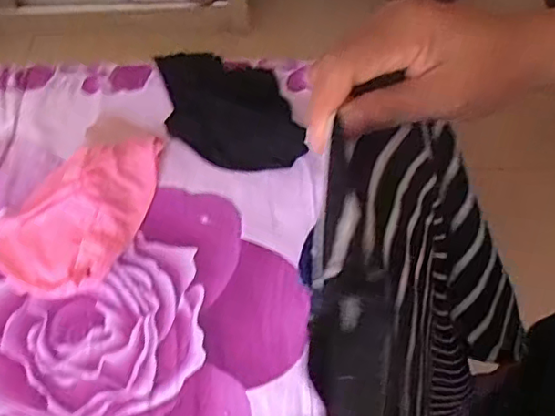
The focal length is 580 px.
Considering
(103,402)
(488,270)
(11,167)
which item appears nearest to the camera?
(488,270)

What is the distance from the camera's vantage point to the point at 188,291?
3.085ft

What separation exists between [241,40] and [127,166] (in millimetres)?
841

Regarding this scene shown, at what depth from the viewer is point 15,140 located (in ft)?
3.57

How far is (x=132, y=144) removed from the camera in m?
1.04

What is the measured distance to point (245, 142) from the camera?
3.508ft

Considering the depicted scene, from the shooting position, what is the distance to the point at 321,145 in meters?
0.31

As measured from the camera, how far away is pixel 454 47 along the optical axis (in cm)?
30.1

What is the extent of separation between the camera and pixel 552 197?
2.087 feet

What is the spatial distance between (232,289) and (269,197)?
0.18 metres

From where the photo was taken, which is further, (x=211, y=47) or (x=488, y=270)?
(x=211, y=47)

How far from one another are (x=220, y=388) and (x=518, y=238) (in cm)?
48.2

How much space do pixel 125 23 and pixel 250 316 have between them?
1.12 metres

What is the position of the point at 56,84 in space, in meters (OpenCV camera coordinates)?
(-0.442, -0.247, 1.139)

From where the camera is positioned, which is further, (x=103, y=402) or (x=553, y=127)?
(x=103, y=402)

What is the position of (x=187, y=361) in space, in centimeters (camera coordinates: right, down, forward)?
(-14.0, 23.9, 89.0)

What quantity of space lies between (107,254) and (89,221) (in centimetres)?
6.3

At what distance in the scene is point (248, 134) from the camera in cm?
107.3

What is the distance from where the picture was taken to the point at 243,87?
111.0 centimetres

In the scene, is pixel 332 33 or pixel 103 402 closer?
pixel 103 402

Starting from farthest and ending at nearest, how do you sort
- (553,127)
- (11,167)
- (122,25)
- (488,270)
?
1. (122,25)
2. (11,167)
3. (553,127)
4. (488,270)

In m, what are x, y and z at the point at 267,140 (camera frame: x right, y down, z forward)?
(-0.019, -0.125, 1.066)

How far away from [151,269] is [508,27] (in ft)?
2.51
